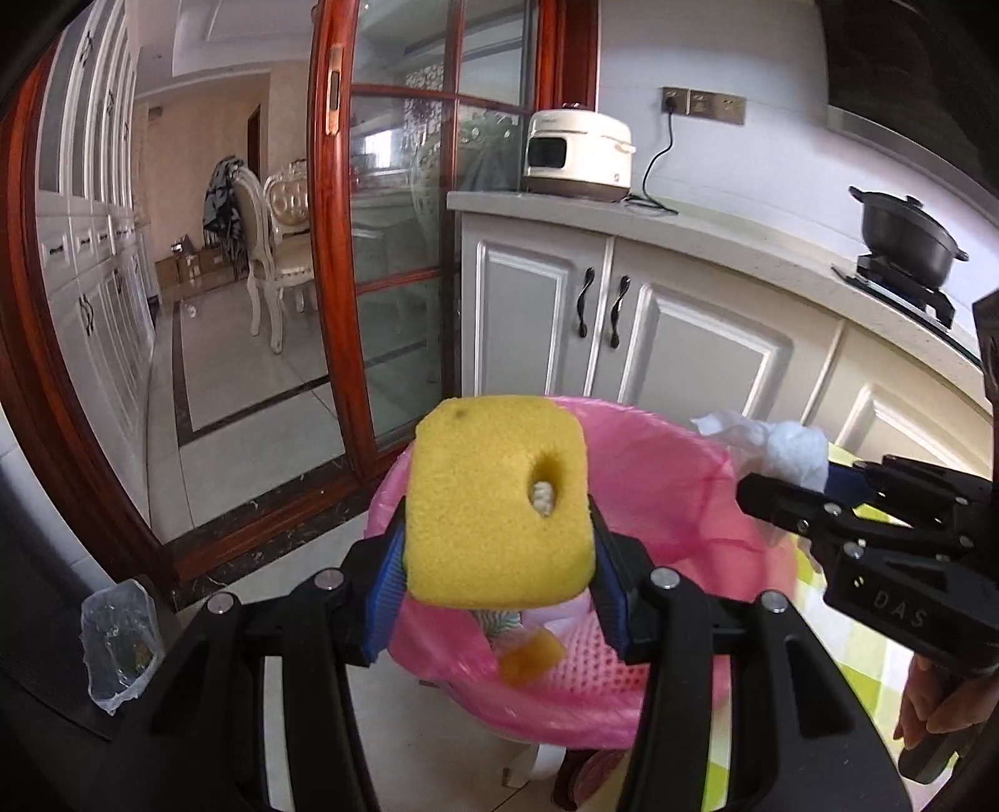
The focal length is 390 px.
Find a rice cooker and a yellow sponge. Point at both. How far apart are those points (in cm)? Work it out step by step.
Rice cooker: pixel (580, 150), depth ≈ 70.0 cm
Yellow sponge: pixel (480, 548), depth ≈ 9.7 cm
Gap in the image plane ≈ 64.1 cm
Depth gap = 70.0 − 9.7 = 60.3 cm
Straight-line distance = √(gap in the image plane² + depth gap²) = √(64.1² + 60.3²) = 88.0 cm
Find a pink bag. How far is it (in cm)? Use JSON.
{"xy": [660, 483], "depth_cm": 28.1}
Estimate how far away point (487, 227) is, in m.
0.734
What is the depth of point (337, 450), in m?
1.248
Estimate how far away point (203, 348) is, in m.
1.920
